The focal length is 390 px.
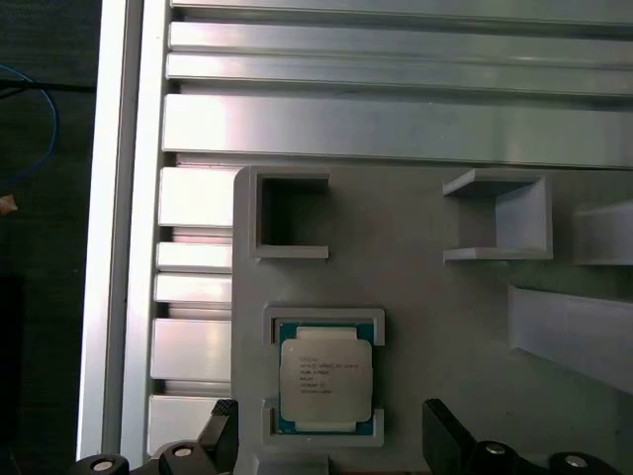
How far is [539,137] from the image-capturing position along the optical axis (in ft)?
0.69

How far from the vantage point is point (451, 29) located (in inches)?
8.37

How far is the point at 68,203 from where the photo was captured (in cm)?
106.6

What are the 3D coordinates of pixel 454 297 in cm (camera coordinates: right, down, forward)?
(7.0, 2.8, 19.9)

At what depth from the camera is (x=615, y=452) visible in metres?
0.20

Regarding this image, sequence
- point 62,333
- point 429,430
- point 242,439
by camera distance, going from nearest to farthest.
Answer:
point 429,430 → point 242,439 → point 62,333

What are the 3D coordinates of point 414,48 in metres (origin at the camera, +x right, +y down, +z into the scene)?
(0.053, -0.105, 0.211)

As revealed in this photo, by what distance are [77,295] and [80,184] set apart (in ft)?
1.00

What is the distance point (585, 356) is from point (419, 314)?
72mm

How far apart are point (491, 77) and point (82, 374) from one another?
10.57 inches

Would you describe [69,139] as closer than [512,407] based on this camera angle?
No

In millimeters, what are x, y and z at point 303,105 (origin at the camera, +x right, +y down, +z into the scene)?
(-7, -73, 209)

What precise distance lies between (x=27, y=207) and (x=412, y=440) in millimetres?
1228

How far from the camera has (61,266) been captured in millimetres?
1057

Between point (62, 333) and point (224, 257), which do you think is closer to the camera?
point (224, 257)

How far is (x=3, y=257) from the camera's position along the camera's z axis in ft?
3.46

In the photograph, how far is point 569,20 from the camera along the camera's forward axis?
0.694 ft

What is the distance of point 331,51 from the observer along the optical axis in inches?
8.29

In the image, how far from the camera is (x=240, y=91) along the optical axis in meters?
0.21

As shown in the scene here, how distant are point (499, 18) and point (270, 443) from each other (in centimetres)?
25.1

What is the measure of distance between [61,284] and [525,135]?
3.877 feet

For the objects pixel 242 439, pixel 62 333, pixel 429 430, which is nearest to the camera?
pixel 429 430

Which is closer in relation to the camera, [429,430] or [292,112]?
[429,430]
